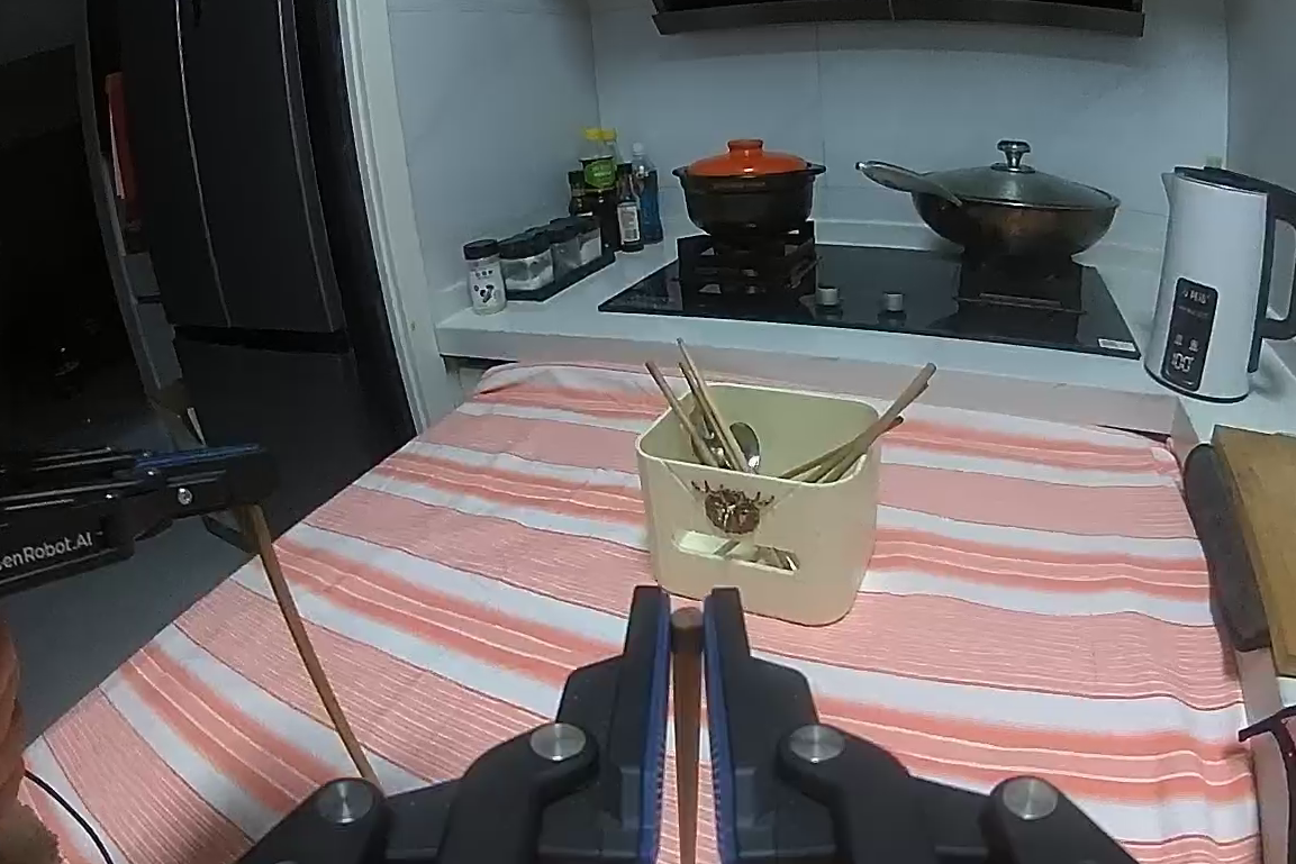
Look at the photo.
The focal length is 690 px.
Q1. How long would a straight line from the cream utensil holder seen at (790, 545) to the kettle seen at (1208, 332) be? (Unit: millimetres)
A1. roughly 531mm

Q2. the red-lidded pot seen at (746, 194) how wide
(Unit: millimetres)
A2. roughly 224mm

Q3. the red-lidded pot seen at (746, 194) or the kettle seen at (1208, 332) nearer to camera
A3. the kettle

